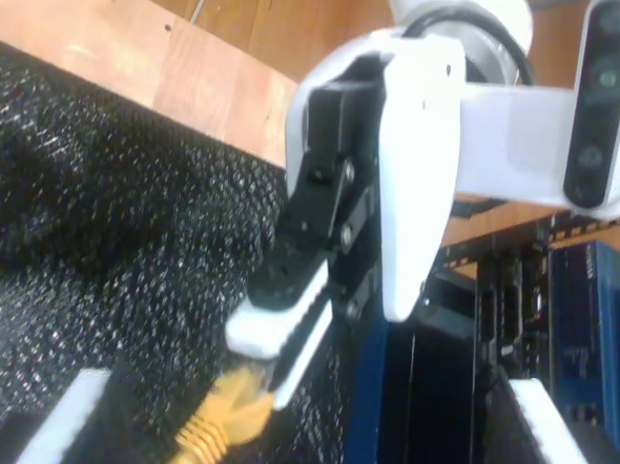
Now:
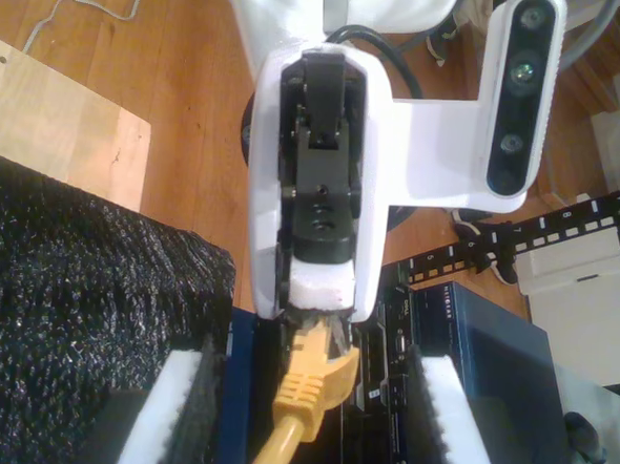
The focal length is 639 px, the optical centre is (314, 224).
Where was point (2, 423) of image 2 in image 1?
[165, 349]
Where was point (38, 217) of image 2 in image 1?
[196, 171]
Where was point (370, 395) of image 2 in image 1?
[503, 351]
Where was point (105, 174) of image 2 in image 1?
[257, 132]
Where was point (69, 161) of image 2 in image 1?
[226, 120]
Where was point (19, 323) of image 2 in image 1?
[180, 264]
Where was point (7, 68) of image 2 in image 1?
[172, 36]
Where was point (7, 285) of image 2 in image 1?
[171, 230]
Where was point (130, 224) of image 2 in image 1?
[276, 178]
